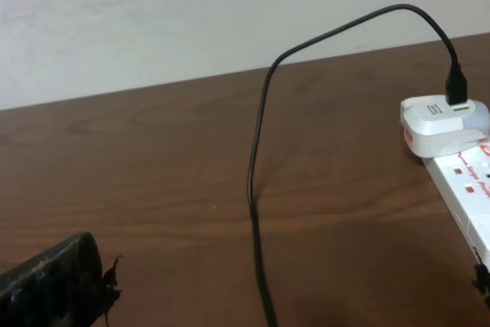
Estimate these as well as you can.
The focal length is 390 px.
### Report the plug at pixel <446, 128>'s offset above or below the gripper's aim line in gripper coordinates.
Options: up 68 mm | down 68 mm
down 68 mm

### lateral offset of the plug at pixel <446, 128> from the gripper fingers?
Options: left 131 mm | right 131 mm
right 131 mm

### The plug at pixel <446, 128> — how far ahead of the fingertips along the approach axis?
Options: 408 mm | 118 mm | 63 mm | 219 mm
219 mm

